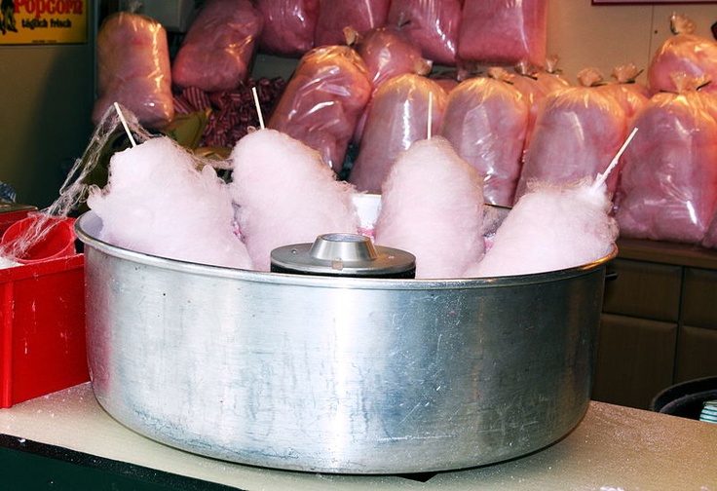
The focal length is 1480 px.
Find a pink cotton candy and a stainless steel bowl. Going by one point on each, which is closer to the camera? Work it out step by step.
Pink cotton candy: at (169, 207), depth ≈ 195.2 cm
Stainless steel bowl: at (337, 360), depth ≈ 175.1 cm
Comparison: 175.1 < 195.2
Closer: stainless steel bowl
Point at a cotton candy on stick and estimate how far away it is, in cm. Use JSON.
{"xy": [553, 228], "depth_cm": 197.7}
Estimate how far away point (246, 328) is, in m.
1.760
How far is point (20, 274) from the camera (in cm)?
203.1
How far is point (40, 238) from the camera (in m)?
2.168
